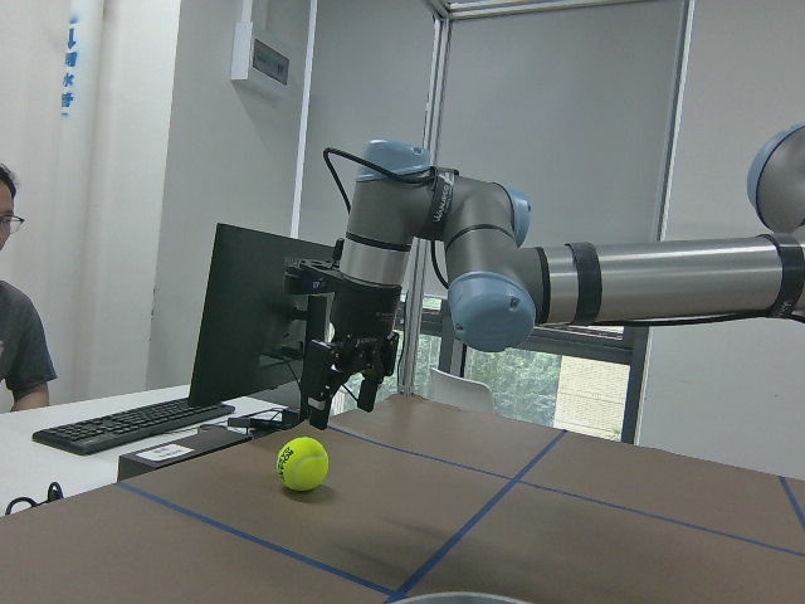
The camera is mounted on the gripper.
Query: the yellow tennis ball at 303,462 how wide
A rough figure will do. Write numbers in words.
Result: Six centimetres.
